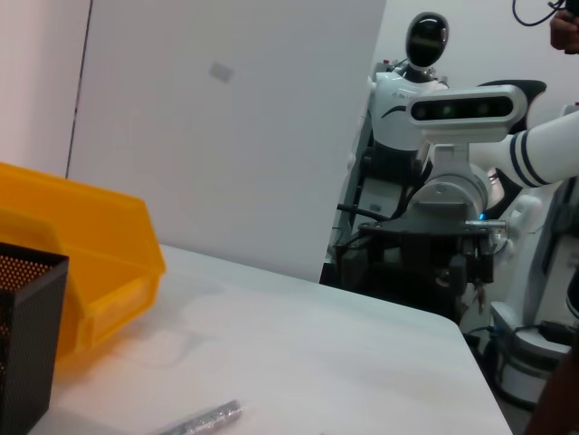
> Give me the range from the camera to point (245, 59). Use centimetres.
75.2 centimetres
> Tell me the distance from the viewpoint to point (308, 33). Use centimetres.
74.1 centimetres
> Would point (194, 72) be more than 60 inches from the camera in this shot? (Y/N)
N
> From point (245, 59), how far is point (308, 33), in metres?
0.091 metres
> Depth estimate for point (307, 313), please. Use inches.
26.0 inches
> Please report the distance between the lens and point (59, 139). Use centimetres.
76.7 centimetres
